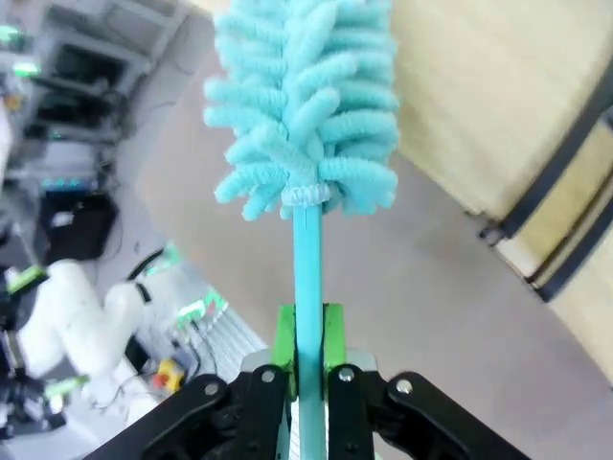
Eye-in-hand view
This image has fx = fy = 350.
What is the depth value of the point at [495, 117]? Give it in inches. Digits only. -> 6.4
In the actual world, the teal duster at [305, 106] is how far from the point at [574, 207]? Give it in inches. Digits only. -> 5.7
For this image, determine the depth of the teal duster at [305, 106]. Give it in inches. Digits only. -> 4.4
Distance of the point at [146, 410] from the lens? Give it in inches. Digits only. -> 35.9
Give me the depth of the point at [408, 243]. Give it in inches. Digits only. -> 20.6
